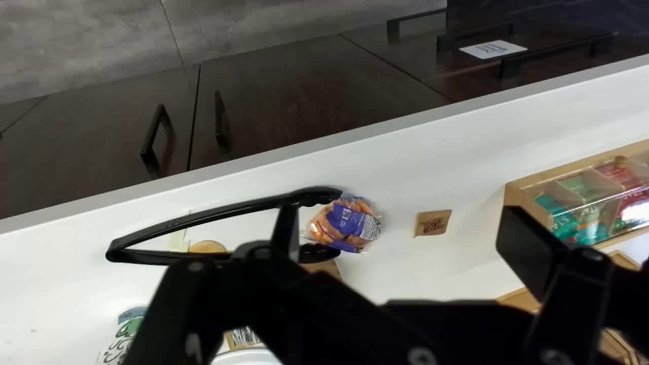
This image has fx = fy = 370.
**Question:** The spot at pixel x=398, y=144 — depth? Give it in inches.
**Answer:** 19.4

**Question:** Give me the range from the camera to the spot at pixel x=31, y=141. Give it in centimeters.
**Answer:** 67.3

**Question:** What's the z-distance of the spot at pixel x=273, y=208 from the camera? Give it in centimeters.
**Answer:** 48.1

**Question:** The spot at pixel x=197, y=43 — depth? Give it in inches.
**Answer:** 47.8

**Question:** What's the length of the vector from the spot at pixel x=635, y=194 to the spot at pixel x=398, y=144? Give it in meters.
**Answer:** 0.392

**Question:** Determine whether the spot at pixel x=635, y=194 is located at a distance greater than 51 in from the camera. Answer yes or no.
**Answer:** no

